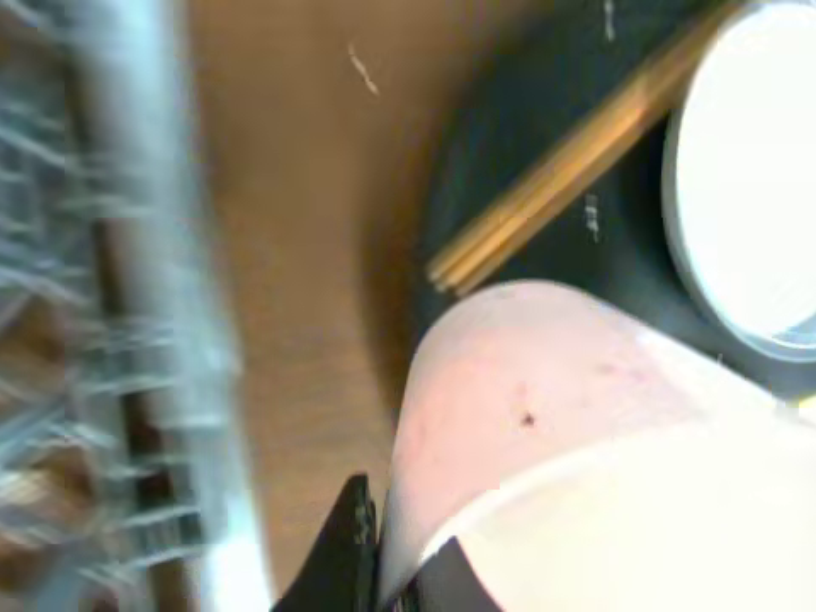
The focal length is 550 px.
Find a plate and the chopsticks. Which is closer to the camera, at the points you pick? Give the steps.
Plate: at (782, 170), depth: about 29.1 cm
Chopsticks: at (578, 155), depth: about 25.5 cm
Compare the depths: 25.5 < 29.1
Answer: chopsticks
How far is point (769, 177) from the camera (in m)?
0.29
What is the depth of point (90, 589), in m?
0.19
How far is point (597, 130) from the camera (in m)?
0.26
